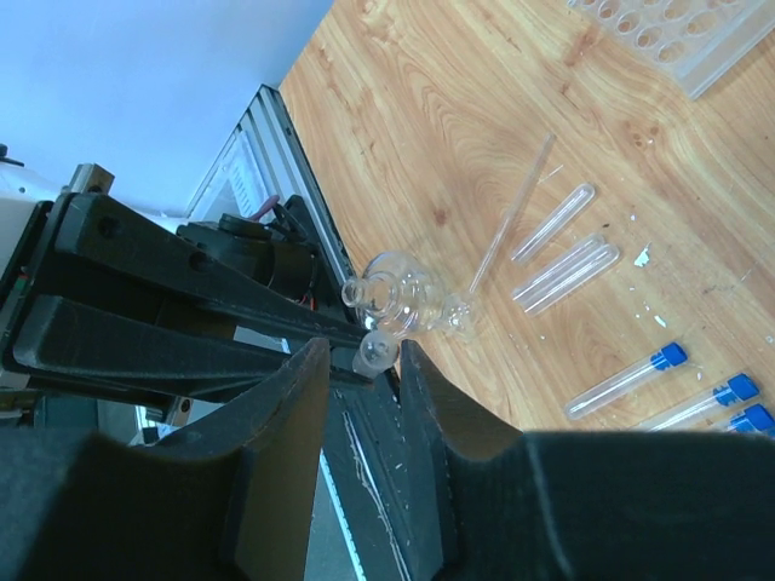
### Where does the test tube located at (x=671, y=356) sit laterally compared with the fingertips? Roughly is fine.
Right 0.18 m.

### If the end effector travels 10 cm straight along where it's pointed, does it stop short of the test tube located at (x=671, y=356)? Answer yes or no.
No.

